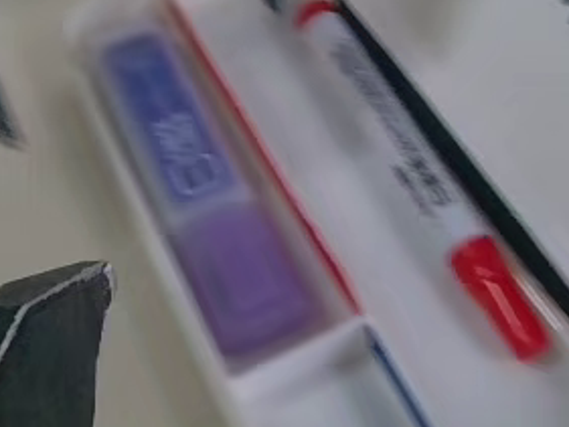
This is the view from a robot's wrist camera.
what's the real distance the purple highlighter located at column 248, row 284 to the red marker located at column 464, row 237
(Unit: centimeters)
5.7

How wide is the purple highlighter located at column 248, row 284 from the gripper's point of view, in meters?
0.024

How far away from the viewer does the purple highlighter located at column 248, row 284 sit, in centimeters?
19.6

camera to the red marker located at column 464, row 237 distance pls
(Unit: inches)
8.2

